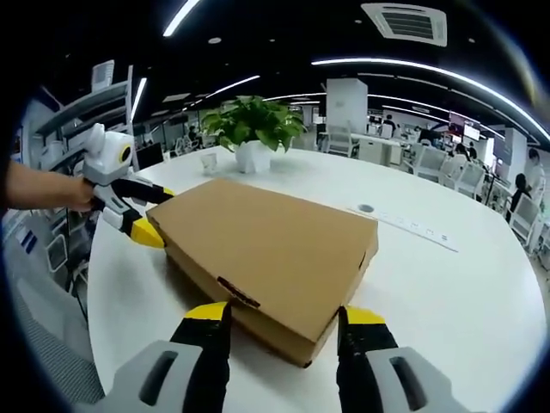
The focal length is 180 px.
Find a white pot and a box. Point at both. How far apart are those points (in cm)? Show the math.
White pot: pixel (253, 155), depth ≈ 62.7 cm
Box: pixel (289, 257), depth ≈ 13.8 cm
Offset in the image plane ≈ 29.3 cm
Depth offset = 62.7 − 13.8 = 48.9 cm
Distance = √(offset in the image plane² + depth offset²) = √(29.3² + 48.9²) = 57.0 cm
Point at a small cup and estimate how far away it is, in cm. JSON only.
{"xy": [209, 159], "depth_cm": 68.0}
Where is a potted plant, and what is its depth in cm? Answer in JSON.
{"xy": [251, 126], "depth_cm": 54.4}
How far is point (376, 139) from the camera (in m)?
2.531
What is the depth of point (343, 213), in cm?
19.0
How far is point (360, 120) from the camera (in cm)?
425.1
